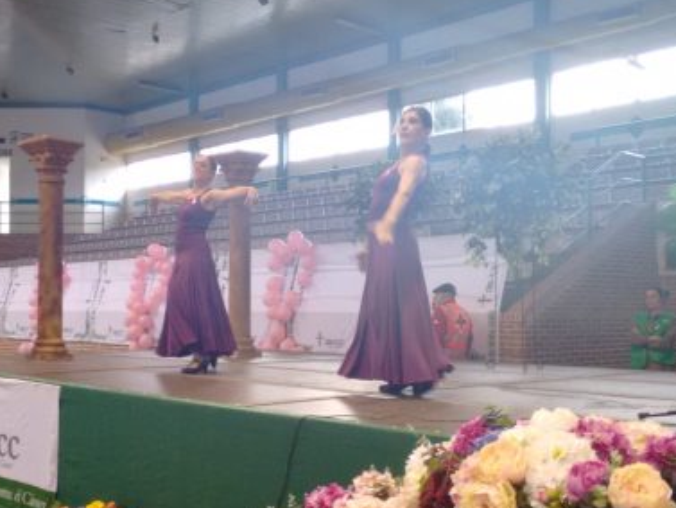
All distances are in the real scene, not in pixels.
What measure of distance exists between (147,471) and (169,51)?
13.4 metres

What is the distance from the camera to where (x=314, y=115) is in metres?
16.5

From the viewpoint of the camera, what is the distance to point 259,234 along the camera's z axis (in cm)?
1359

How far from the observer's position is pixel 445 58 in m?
13.5

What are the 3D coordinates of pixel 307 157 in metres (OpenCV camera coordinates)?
(-0.59, -1.85, 16.78)

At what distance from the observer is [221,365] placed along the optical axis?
222 inches

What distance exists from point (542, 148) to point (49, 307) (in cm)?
376

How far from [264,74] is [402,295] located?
14078 mm

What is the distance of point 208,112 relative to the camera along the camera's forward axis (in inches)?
677

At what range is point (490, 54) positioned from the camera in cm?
1297

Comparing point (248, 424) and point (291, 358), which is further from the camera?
point (291, 358)

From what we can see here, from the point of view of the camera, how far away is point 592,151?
11160 mm

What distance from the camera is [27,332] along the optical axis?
11085 millimetres

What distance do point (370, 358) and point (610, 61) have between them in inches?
403

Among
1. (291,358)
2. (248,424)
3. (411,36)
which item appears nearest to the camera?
(248,424)

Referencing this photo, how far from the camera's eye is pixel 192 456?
3157mm

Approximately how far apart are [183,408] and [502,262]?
468 cm

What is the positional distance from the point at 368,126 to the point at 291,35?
7.03 feet

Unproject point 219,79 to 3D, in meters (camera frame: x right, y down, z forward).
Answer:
(-2.43, -3.56, 17.89)

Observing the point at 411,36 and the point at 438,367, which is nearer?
the point at 438,367

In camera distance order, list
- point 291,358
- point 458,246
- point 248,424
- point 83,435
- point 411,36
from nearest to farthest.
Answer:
point 248,424 < point 83,435 < point 291,358 < point 458,246 < point 411,36

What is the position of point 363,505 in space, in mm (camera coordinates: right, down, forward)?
(56, 565, 1962)

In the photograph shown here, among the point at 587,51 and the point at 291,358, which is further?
the point at 587,51
